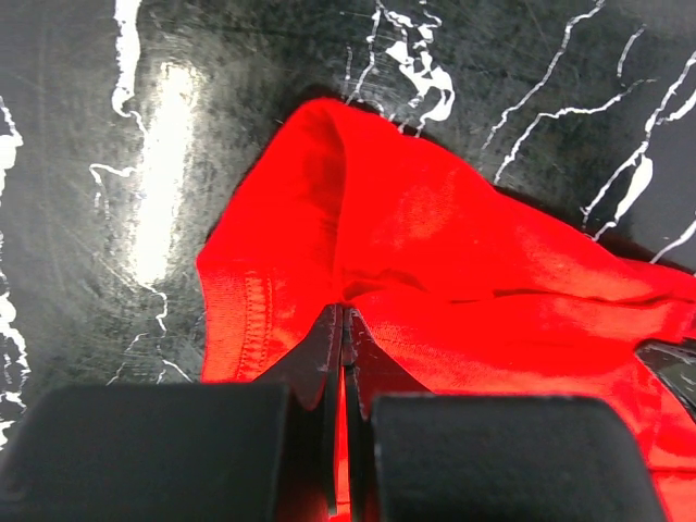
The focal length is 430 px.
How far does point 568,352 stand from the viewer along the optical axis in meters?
0.194

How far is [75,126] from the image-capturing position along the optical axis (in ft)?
0.436

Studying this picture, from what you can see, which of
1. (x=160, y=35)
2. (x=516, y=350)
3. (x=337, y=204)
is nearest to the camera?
(x=160, y=35)

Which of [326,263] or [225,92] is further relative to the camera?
[326,263]

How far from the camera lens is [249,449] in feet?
0.103

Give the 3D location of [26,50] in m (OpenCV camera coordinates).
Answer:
(-0.093, -0.062, 0.122)

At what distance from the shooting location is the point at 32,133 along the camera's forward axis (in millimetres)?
132

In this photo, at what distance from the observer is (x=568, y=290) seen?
0.178 m

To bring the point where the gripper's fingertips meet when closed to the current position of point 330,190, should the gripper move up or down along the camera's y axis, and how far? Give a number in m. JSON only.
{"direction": "up", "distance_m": 0.045}

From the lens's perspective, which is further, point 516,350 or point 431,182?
point 516,350

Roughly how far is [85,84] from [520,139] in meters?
0.149

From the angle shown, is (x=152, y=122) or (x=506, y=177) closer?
(x=152, y=122)

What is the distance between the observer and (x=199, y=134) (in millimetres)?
140

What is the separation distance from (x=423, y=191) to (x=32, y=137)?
12.7cm

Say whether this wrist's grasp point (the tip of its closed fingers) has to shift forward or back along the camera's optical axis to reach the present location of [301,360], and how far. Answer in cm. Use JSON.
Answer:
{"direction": "back", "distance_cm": 5.5}

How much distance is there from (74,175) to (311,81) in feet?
0.278

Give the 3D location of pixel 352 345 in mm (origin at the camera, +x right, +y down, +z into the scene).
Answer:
(1, 20, 106)

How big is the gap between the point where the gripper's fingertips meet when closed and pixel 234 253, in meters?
0.046

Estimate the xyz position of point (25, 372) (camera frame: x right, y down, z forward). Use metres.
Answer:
(-0.133, 0.044, 0.172)

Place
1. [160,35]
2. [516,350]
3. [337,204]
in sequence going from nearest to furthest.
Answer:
[160,35] < [337,204] < [516,350]

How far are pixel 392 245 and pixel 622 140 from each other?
0.342 feet

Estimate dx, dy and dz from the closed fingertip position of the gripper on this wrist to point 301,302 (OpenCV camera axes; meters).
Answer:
(-0.017, -0.004, 0.022)

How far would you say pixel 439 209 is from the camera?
0.148m

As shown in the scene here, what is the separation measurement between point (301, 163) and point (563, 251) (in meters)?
0.106

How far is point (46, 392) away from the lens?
0.178 m

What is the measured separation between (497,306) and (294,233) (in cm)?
9.1

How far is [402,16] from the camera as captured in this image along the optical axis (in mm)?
134
